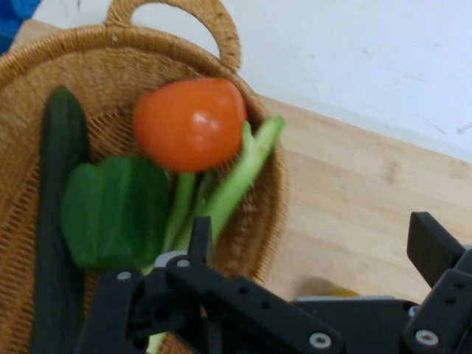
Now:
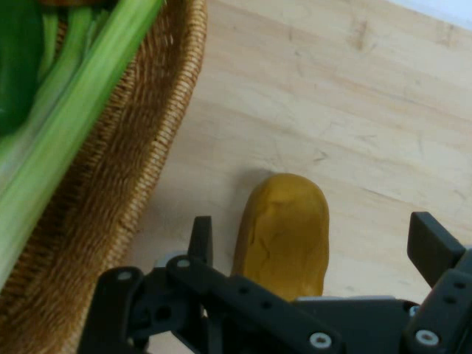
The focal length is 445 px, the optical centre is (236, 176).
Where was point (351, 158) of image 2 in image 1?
[387, 269]
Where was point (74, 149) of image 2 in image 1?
hidden
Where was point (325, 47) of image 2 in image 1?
[364, 181]
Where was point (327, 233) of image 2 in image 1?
hidden
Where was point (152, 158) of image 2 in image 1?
hidden
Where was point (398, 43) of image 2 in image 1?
[421, 178]
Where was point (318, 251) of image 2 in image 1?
out of view
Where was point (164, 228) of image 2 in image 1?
hidden
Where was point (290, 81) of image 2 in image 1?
[338, 208]
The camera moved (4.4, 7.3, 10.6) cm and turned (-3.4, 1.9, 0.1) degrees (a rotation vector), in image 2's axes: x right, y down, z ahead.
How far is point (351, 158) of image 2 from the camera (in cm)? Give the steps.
Same point in image 1: (387, 269)
Lens distortion: small
Without the rotation = (387, 269) rotated by (3.4, -1.9, -0.1) degrees = (369, 241)
Disparity in y = 241 − 158 = 83 px
Pixels from centre = 241 − 176 = 65 px
Depth = (focal length × move down − pixels from centre × move ahead) / disparity = (445 × 7.3 − 65 × 10.6) / 83 = (3248.5 − 689) / 83 = 2559.5 / 83 = 30.8 cm
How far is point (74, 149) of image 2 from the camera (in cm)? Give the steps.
Same point in image 1: hidden, so can't triangulate
Depth by eye ≈ 24.3 cm
